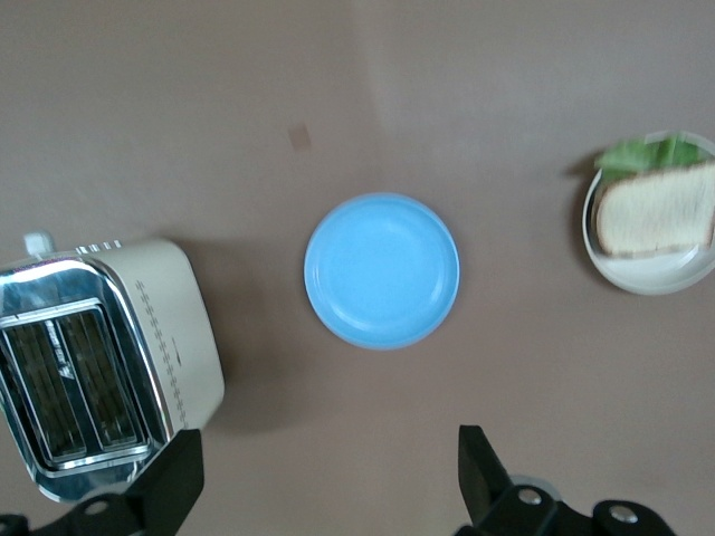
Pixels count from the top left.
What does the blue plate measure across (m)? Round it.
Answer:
0.20 m
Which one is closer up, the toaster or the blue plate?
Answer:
the toaster
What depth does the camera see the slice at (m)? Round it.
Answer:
0.55 m
